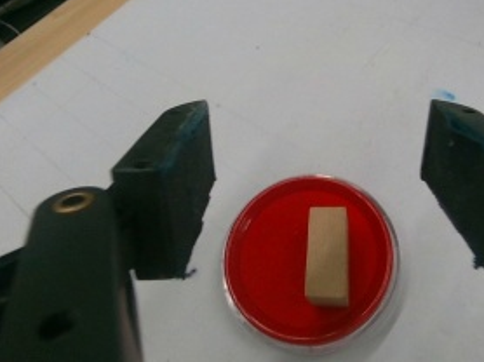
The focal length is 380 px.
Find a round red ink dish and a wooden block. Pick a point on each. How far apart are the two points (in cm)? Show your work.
Round red ink dish: pixel (310, 329), depth ~ 15.3 cm
Wooden block: pixel (326, 270), depth ~ 14.0 cm
Offset in the image plane ~ 2.9 cm
Depth offset = 15.3 - 14.0 = 1.3 cm
Straight-line distance = sqrt(offset in the image plane**2 + depth offset**2) = sqrt(2.9**2 + 1.3**2) = 3.2 cm
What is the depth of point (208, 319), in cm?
17.4
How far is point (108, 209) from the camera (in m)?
0.071
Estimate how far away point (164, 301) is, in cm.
18.2
